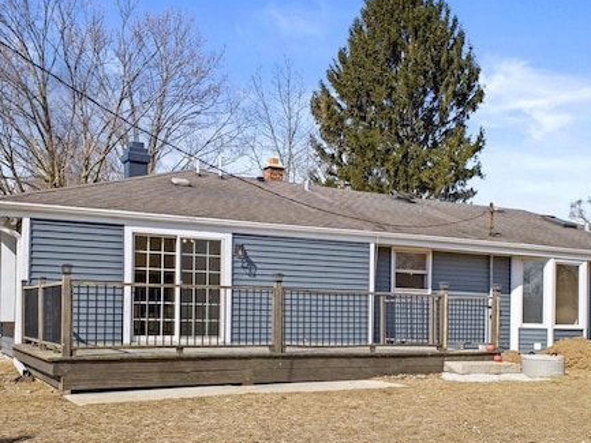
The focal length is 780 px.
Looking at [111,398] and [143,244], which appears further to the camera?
[143,244]

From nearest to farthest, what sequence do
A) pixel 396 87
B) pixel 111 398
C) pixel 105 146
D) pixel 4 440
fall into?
1. pixel 4 440
2. pixel 111 398
3. pixel 105 146
4. pixel 396 87

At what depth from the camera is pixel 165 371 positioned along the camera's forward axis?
10346 millimetres

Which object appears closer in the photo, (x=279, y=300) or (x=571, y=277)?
(x=279, y=300)

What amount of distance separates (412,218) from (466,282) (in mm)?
1905

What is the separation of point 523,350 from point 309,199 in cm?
559

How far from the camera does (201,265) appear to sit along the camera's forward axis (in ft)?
43.0

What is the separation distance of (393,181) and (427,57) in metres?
5.80

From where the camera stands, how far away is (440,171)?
32575mm

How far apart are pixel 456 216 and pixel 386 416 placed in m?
10.8

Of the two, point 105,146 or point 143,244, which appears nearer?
point 143,244

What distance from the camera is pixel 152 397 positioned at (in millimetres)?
9651

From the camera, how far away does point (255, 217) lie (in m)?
13.7

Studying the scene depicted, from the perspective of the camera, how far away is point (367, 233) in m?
14.4

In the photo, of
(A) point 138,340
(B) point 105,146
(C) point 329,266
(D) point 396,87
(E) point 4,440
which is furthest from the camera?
(D) point 396,87

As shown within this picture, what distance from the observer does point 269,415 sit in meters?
8.62

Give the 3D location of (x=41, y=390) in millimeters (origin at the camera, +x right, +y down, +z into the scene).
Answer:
(-3260, 2176, 10182)

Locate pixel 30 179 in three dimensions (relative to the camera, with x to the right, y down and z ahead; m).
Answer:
(-8.97, -1.43, 26.93)

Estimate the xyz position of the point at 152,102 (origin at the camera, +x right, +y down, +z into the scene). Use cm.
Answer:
(-528, -438, 2913)

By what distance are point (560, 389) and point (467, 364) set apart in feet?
5.35

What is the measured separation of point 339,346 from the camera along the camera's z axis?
12.0 metres

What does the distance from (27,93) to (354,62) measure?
48.1ft

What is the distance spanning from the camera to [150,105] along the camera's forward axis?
29.1 metres
